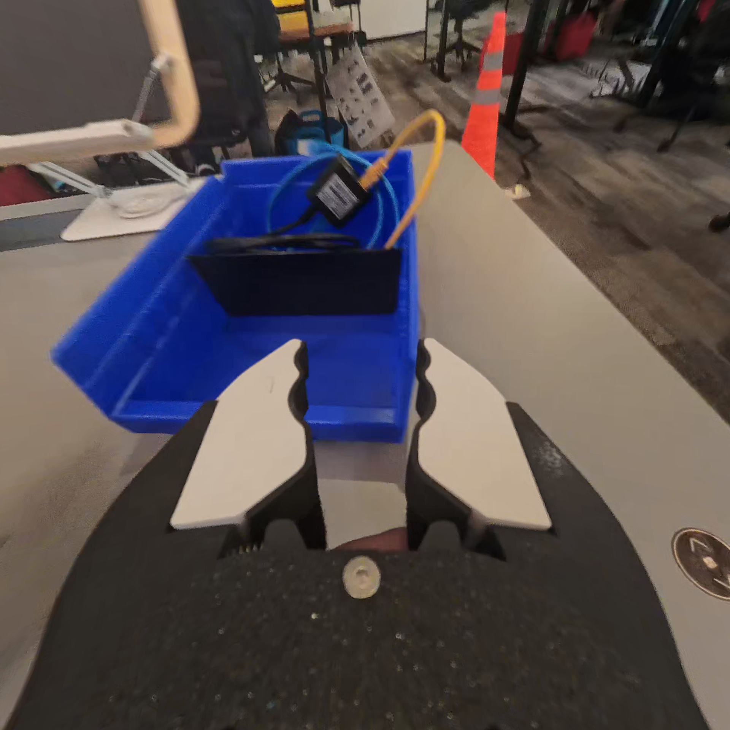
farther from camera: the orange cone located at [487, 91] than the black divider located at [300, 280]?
Yes.

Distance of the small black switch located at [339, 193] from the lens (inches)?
12 inches.

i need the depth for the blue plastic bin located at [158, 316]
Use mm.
248 millimetres.

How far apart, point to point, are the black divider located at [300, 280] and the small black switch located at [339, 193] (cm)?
11 centimetres.

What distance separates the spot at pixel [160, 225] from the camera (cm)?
47 centimetres.

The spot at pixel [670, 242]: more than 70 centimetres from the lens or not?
Yes.

